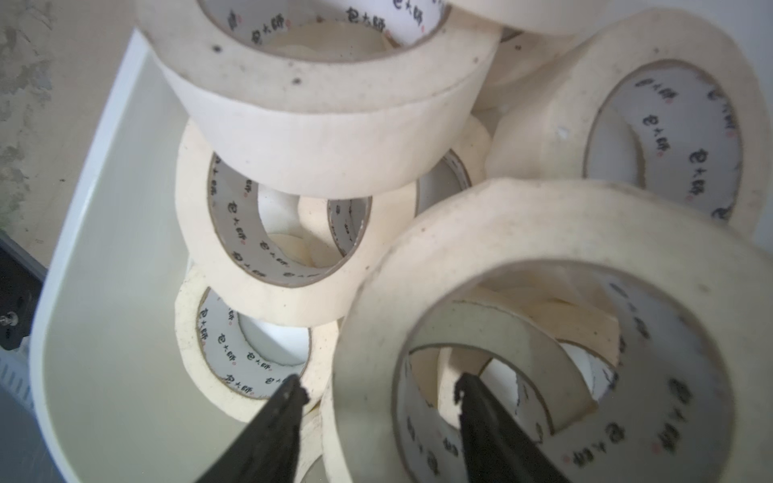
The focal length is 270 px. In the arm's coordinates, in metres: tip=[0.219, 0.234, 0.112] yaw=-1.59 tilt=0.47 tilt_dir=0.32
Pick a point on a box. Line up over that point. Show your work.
Box: at (104, 146)
Going straight down, the gripper lands at: (383, 394)
Offset right in the picture ≈ -0.128 m
Offset up in the picture ≈ 0.088 m
Picture right, in the arm's axes = (cos(yaw), sin(yaw)) = (cos(-1.59), sin(-1.59)) = (-0.019, -1.000)
Picture up, in the arm's axes = (-sin(yaw), cos(yaw)) = (1.000, -0.019)
Move = offset right × picture right + offset up × picture up = -0.128 × (-0.019, -1.000) + 0.088 × (1.000, -0.019) = (0.090, 0.126) m
New position = tip + move = (0.219, 0.234) + (0.090, 0.126) = (0.309, 0.360) m
Distance to move = √(0.090² + 0.126²) = 0.155 m
Lined up before the move (within 0.02 m)? 0.155 ≥ 0.02, so no
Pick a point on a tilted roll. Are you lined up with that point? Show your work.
Tilted roll: at (523, 234)
Going straight down, the gripper lands at: (383, 394)
Offset right in the picture ≈ 0.039 m
Offset up in the picture ≈ 0.052 m
Picture right, in the arm's axes = (cos(yaw), sin(yaw)) = (cos(-1.59), sin(-1.59)) = (-0.019, -1.000)
Picture up, in the arm's axes = (-sin(yaw), cos(yaw)) = (1.000, -0.019)
Move = offset right × picture right + offset up × picture up = 0.039 × (-0.019, -1.000) + 0.052 × (1.000, -0.019) = (0.051, -0.040) m
New position = tip + move = (0.219, 0.234) + (0.051, -0.040) = (0.270, 0.194) m
Distance to move = √(0.051² + (-0.040)²) = 0.065 m
Lined up (within 0.02 m)? 0.065 ≥ 0.02, so no
